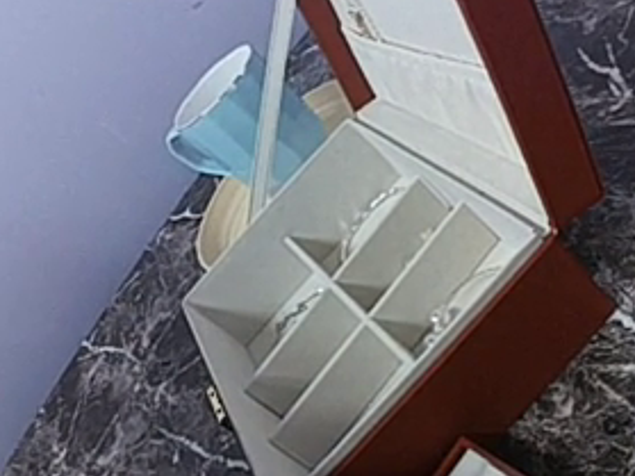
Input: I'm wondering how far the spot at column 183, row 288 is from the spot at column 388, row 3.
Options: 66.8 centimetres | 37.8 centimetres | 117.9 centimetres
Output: 37.8 centimetres
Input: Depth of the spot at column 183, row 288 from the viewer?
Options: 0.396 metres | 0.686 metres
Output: 0.686 metres
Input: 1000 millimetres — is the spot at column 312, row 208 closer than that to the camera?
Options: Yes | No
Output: Yes
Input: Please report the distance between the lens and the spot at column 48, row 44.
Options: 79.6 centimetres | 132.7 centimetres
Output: 79.6 centimetres
